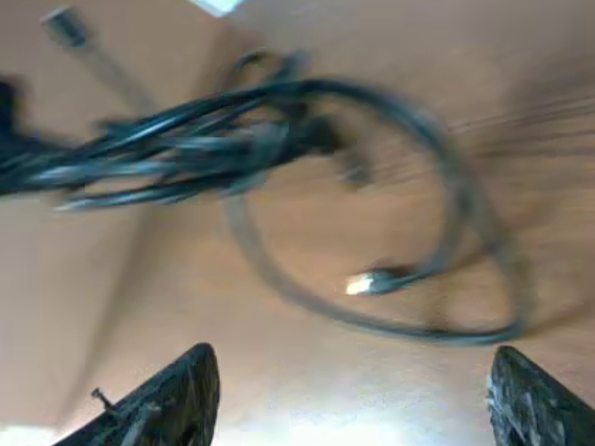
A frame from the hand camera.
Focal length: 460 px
Guess how far the point at (563, 227) is from the lens.
Options: 31.4 cm | 19.1 cm
=> 19.1 cm
camera to the point at (322, 53) distance pls
Options: 90.4 cm | 343.1 cm | 46.4 cm | 176.1 cm
=> 46.4 cm
From where this photo was taken, how far away is the point at (489, 61)?
Options: 12.4 cm | 26.4 cm | 2.8 cm | 5.9 cm
=> 26.4 cm
Please compute the straight-line distance between the point at (489, 61) and the point at (322, 53).
Options: 15.5 cm | 23.2 cm
=> 23.2 cm
I'd like the distance from the camera to the point at (482, 418).
Options: 82.3 cm | 19.3 cm | 39.8 cm
=> 19.3 cm
Tell me how far into the scene the point at (330, 72) sits, measured from the camera.
Options: 25.0 cm | 43.3 cm | 74.8 cm | 14.5 cm
=> 43.3 cm
